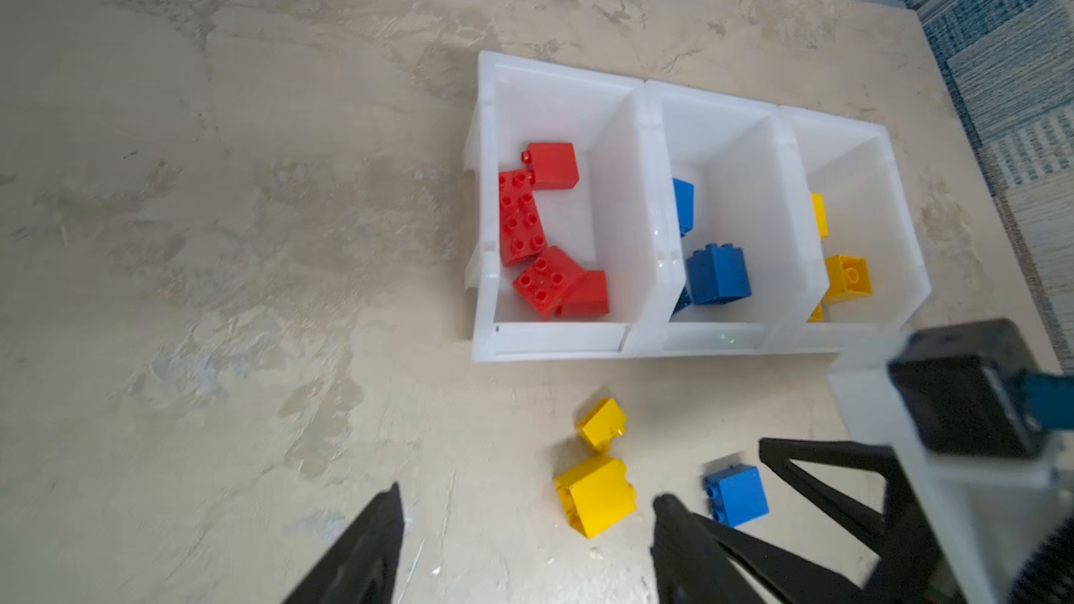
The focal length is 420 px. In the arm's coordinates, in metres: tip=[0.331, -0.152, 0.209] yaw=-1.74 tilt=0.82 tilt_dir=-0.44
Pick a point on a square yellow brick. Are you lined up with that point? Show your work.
Square yellow brick: pixel (847, 270)
Going straight down, the gripper lands at: (441, 461)
Offset right in the picture ≈ 0.337 m
Offset up in the picture ≈ 0.140 m
Picture right, in the arm's axes = (cos(yaw), sin(yaw)) = (cos(-1.74), sin(-1.74)) = (-0.168, -0.986)
Picture up, in the arm's axes = (-sin(yaw), cos(yaw)) = (0.986, -0.168)
Move = offset right * picture right + offset up * picture up = 0.337 * (-0.168, -0.986) + 0.140 * (0.986, -0.168) = (0.081, -0.356) m
New position = tip + move = (0.331, -0.152) + (0.081, -0.356) = (0.412, -0.508) m
Distance to move = sqrt(0.081^2 + (-0.356)^2) = 0.365 m
Lined up (within 0.02 m)? 0.365 >= 0.02, so no
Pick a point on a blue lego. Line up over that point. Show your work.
Blue lego: pixel (732, 485)
Going straight down, the gripper lands at: (441, 461)
Offset right in the picture ≈ 0.213 m
Offset up in the picture ≈ -0.020 m
Picture right, in the arm's axes = (cos(yaw), sin(yaw)) = (cos(-1.74), sin(-1.74)) = (-0.168, -0.986)
Picture up, in the arm's axes = (-sin(yaw), cos(yaw)) = (0.986, -0.168)
Move = offset right * picture right + offset up * picture up = 0.213 * (-0.168, -0.986) + (-0.020) * (0.986, -0.168) = (-0.056, -0.207) m
New position = tip + move = (0.331, -0.152) + (-0.056, -0.207) = (0.275, -0.359) m
Distance to move = sqrt((-0.056)^2 + (-0.207)^2) = 0.214 m
Lined up before moving (within 0.02 m)? 0.214 >= 0.02, so no
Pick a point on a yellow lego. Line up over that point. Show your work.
Yellow lego: pixel (605, 424)
Going straight down, the gripper lands at: (441, 461)
Offset right in the picture ≈ 0.111 m
Offset up in the picture ≈ 0.021 m
Picture right, in the arm's axes = (cos(yaw), sin(yaw)) = (cos(-1.74), sin(-1.74)) = (-0.168, -0.986)
Picture up, in the arm's axes = (-sin(yaw), cos(yaw)) = (0.986, -0.168)
Move = offset right * picture right + offset up * picture up = 0.111 * (-0.168, -0.986) + 0.021 * (0.986, -0.168) = (0.002, -0.113) m
New position = tip + move = (0.331, -0.152) + (0.002, -0.113) = (0.333, -0.265) m
Distance to move = sqrt(0.002^2 + (-0.113)^2) = 0.113 m
Lined up before moving (within 0.02 m)? 0.113 >= 0.02, so no
